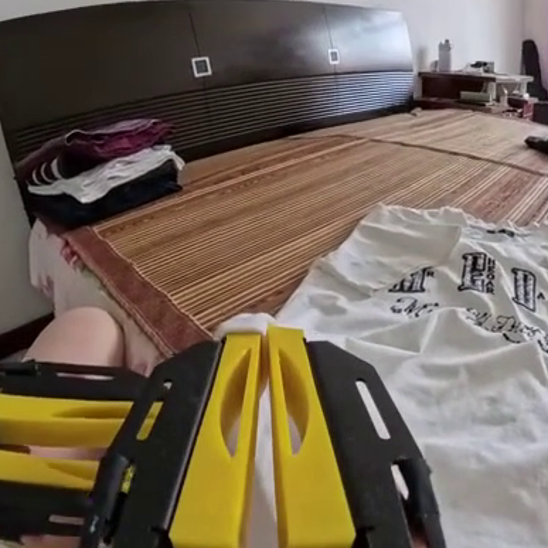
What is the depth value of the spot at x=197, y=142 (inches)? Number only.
69.8
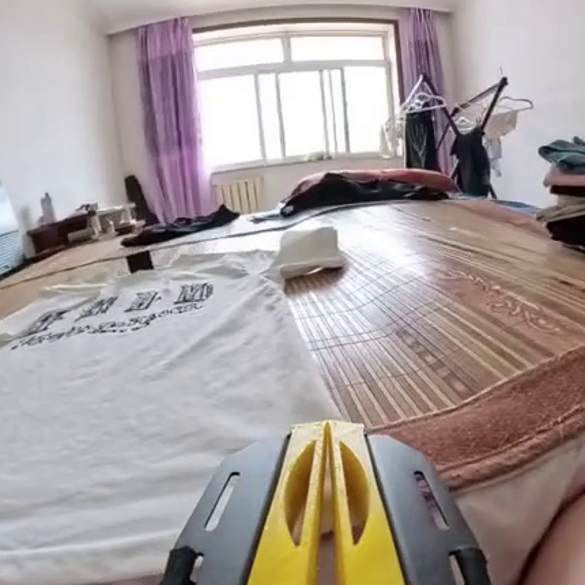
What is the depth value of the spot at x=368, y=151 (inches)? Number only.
228.3
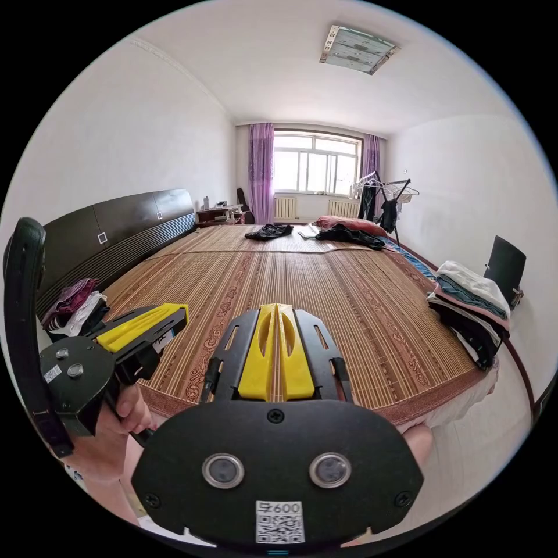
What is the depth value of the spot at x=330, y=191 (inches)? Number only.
194.8
